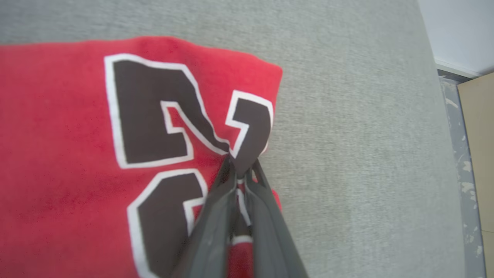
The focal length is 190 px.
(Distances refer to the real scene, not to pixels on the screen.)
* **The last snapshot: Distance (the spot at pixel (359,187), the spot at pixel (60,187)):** 6.9 inches
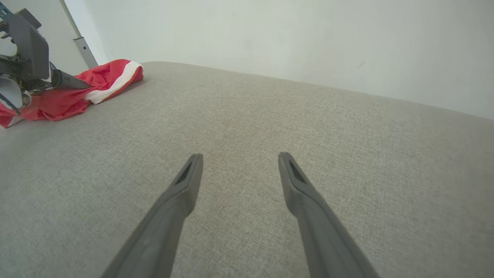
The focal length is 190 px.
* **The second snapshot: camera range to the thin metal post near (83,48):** 34.3 inches
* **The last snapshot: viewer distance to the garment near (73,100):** 11.6 inches
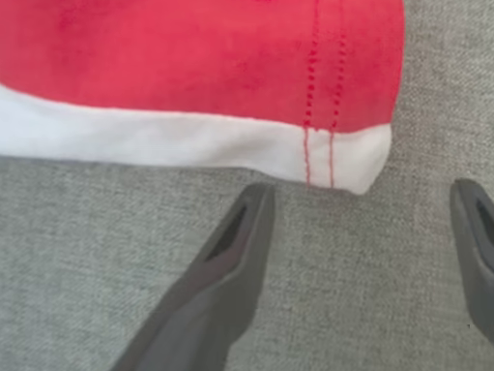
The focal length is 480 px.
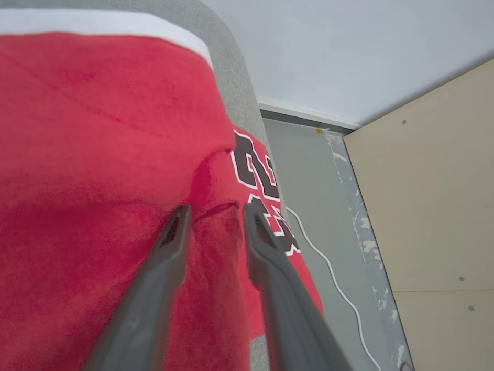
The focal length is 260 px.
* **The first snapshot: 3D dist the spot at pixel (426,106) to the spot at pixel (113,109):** 10.1 inches
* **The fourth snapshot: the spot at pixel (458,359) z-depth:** 28.1 inches
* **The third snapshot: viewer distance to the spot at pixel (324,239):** 4.5 inches
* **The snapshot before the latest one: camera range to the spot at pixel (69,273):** 5.1 inches
